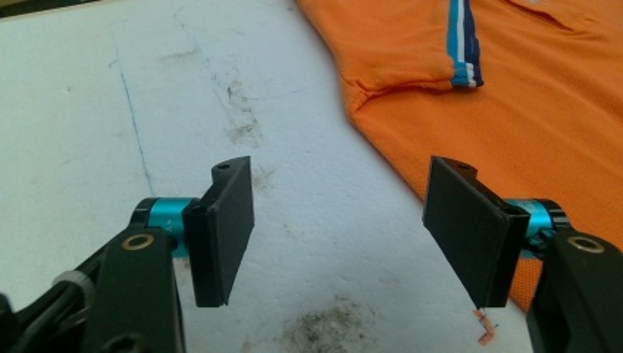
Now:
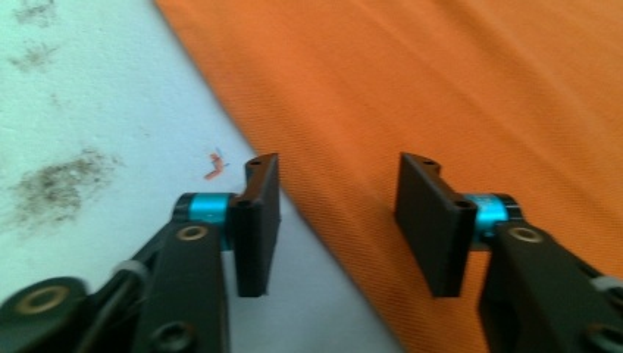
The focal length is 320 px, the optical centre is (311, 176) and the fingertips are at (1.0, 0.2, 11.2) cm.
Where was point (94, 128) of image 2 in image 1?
[338, 268]
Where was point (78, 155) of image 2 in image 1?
[332, 301]
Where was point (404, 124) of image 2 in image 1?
out of view
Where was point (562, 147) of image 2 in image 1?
out of view
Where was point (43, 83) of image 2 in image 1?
[271, 210]
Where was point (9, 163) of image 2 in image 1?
[266, 308]
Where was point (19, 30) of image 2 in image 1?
[234, 150]
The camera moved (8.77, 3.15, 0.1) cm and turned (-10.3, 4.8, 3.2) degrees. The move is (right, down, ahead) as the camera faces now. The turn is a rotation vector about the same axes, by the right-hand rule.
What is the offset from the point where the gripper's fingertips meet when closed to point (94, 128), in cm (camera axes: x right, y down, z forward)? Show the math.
In image 1: (338, 268)
Lens distortion: small
Corrected for the turn = (338, 268) rotated by (10.3, -4.8, -3.2) degrees = (314, 207)
Parallax in x = 314 - 94 = 220 px
Pixels from centre = 314 - 311 = 3 px
Depth = (focal length * move right - pixels from centre * move ahead) / parallax = (320 * 8.77 - 3 * 0.1) / 220 = (2806.4 - 0.3) / 220 = 2806.1 / 220 = 12.8 cm
Right of the camera = (x - centre x) * depth / focal length = (94 - 311) * 12.8 / 320 = -8.7 cm
Down from the camera = (y - centre y) * depth / focal length = (128 - 176) * 12.8 / 320 = -1.9 cm
Offset = (right, down, depth) - fingertips = (-8.7, -1.9, 12.8) - (1.0, 0.2, 11.2) = (-9.7, -2.1, 1.6) cm
Would closing now pinch that exact spot? no
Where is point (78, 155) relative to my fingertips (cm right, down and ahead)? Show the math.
In image 1: (332, 301)
Lens distortion: small
Corrected for the turn = (332, 301) rotated by (10.3, -4.8, -3.2) degrees = (310, 238)
Parallax in x = 310 - 78 = 232 px
Pixels from centre = 310 - 311 = -1 px
Depth = (focal length * move right - pixels from centre * move ahead) / parallax = (320 * 8.77 - (-1) * 0.1) / 232 = (2806.4 - (-0.1)) / 232 = 2806.5 / 232 = 12.1 cm
Right of the camera = (x - centre x) * depth / focal length = (78 - 311) * 12.1 / 320 = -8.8 cm
Down from the camera = (y - centre y) * depth / focal length = (155 - 176) * 12.1 / 320 = -0.8 cm
Offset = (right, down, depth) - fingertips = (-8.8, -0.8, 12.1) - (1.0, 0.2, 11.2) = (-9.8, -1.0, 0.9) cm
Would closing now pinch that exact spot? no
